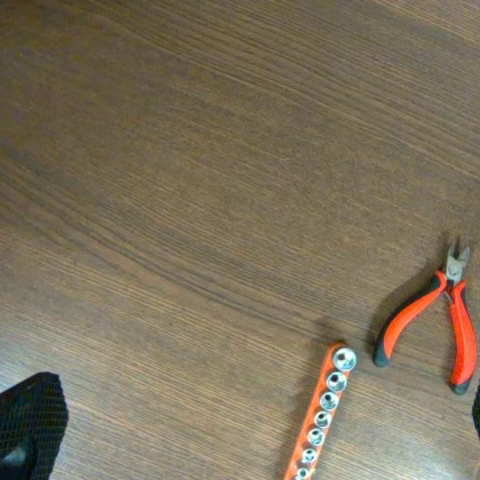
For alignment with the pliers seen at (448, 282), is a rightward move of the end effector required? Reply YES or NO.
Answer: YES.
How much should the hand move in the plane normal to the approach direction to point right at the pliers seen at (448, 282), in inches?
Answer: 5.1 to the right / 3.8 down
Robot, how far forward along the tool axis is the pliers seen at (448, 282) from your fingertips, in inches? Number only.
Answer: 8.1
